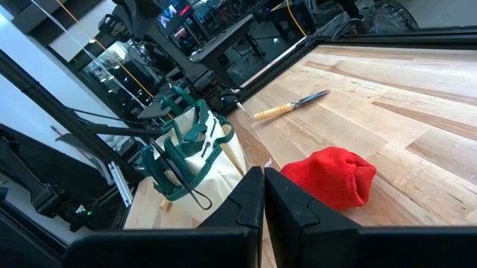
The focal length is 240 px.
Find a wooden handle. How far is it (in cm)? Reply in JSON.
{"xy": [280, 110], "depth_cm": 53.3}
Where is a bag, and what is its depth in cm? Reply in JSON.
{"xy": [199, 155], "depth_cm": 32.8}
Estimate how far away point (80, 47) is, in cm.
328.1
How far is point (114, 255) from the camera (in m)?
0.035
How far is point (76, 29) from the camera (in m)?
3.207
